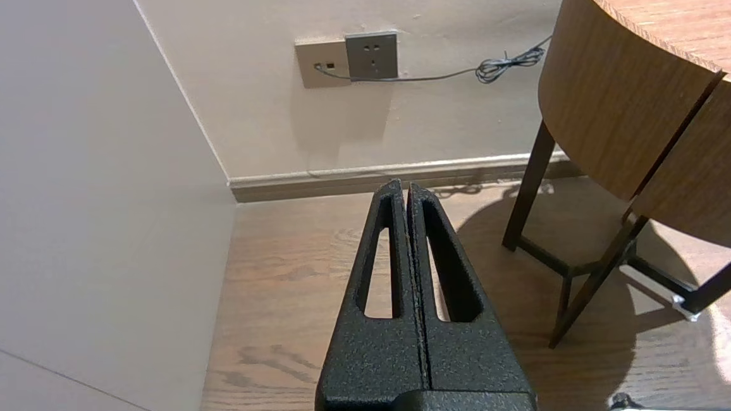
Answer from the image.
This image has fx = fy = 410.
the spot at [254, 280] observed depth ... 827 millimetres
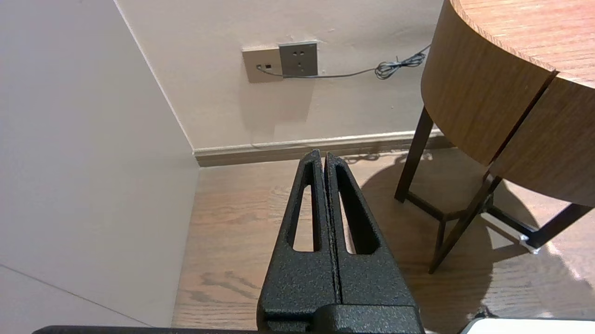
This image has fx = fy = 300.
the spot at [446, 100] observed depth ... 420 millimetres
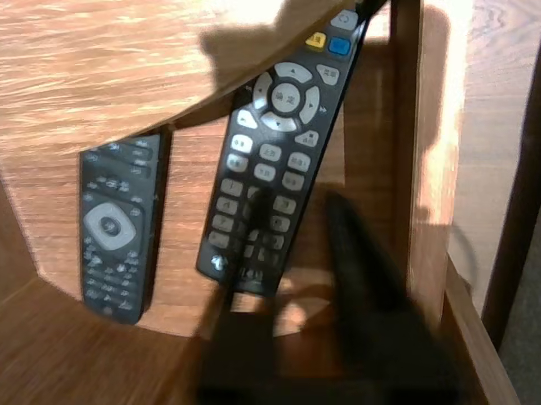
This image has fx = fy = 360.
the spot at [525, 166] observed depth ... 578 millimetres
